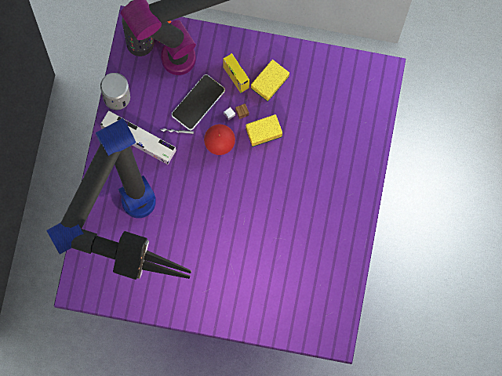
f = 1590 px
Judging by eye, the phone located at (198, 102) is 4.3 meters from the camera.
A string stretched from the box located at (236, 73) to the can located at (115, 91) would measure 0.3 meters.
Relative to the camera, the can located at (115, 91) sits at a depth of 4.2 meters.
The nearer to the camera, of the spot at (263, 84) and the spot at (409, 125), is the spot at (263, 84).
